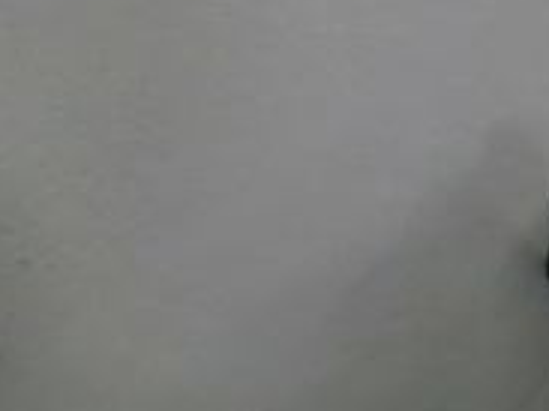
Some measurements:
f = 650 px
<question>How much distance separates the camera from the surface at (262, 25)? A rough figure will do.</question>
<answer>Approx. 11 cm.</answer>
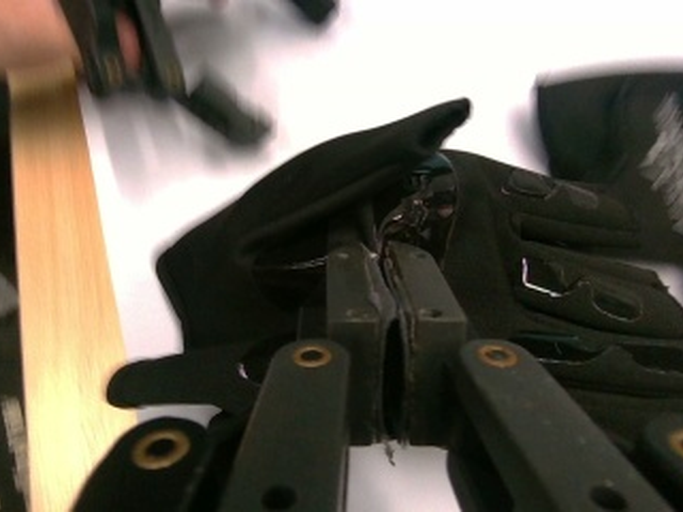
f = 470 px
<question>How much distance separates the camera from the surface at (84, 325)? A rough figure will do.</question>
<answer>Approx. 20 cm.</answer>
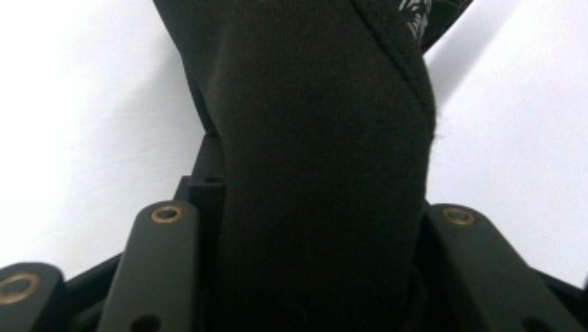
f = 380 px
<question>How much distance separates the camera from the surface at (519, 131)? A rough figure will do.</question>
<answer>Approx. 17 cm.</answer>
